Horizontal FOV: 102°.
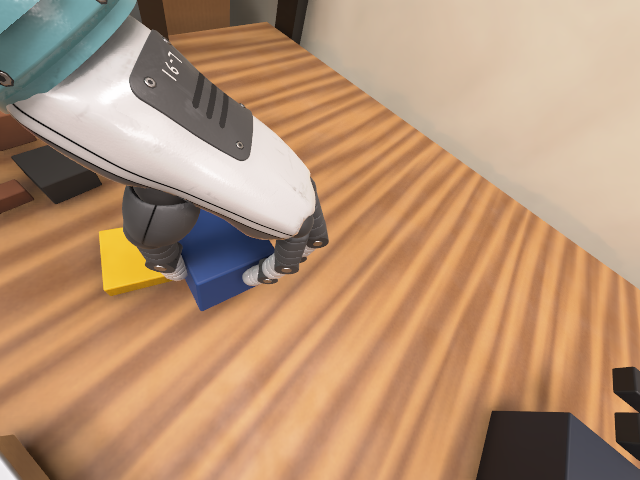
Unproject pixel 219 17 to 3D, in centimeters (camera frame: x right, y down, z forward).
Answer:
(-25.1, -55.6, 65.3)

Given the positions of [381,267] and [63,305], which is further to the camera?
[381,267]

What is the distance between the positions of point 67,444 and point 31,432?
0.03 meters

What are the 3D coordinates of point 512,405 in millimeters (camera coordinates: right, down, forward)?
(240, 206, 325)

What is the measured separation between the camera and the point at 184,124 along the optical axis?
0.08 metres

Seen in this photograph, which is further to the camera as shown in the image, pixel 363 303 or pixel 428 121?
pixel 428 121

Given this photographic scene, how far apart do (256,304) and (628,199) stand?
0.72 metres

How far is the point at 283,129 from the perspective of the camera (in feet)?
1.56

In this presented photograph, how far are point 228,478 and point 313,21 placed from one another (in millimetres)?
877

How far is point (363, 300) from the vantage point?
342mm

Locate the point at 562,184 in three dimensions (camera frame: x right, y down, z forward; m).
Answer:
(0.512, -0.117, 0.552)

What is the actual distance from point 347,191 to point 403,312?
21.1cm

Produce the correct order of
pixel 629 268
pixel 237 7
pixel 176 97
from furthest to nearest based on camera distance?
pixel 237 7 → pixel 629 268 → pixel 176 97

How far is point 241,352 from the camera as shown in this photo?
270mm

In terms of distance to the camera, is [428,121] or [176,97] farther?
[428,121]

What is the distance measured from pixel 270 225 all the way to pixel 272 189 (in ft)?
0.05

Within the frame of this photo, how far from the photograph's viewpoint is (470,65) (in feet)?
1.74

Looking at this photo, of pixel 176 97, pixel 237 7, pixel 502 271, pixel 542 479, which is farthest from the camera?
pixel 237 7

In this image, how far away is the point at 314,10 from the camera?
64.5 cm

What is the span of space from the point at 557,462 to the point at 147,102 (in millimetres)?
371

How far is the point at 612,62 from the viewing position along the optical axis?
0.42m

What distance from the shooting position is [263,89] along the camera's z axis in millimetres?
523

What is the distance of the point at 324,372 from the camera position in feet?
0.93
